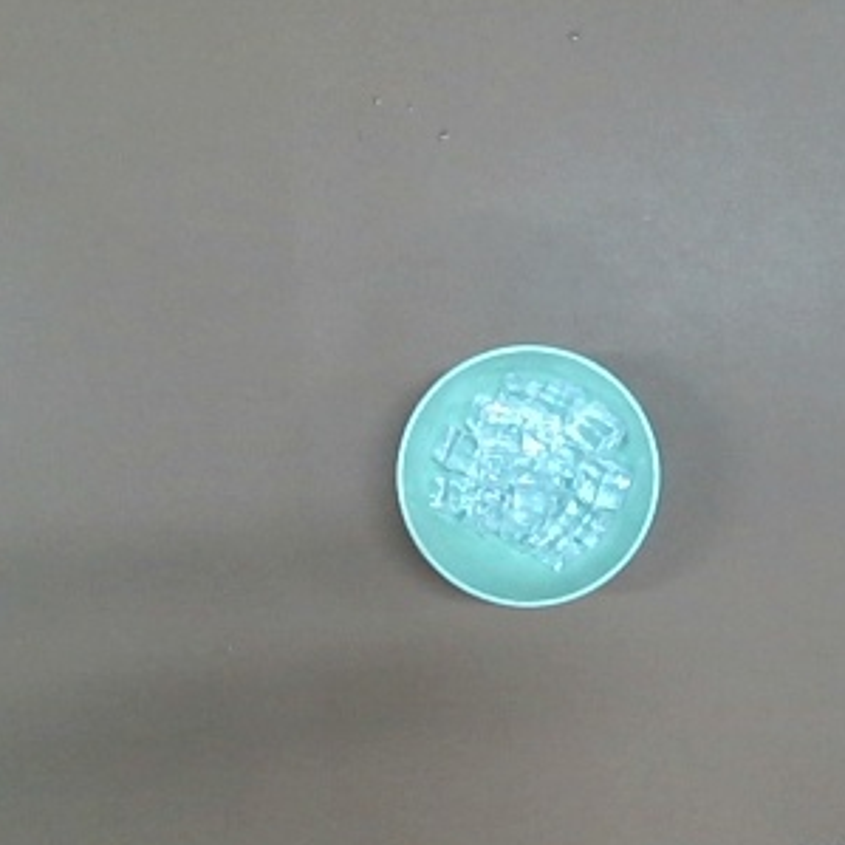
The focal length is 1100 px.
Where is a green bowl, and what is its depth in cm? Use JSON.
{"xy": [479, 566], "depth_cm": 58.6}
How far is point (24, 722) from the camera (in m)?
0.624
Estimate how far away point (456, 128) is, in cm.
59.4
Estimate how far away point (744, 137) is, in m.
0.596
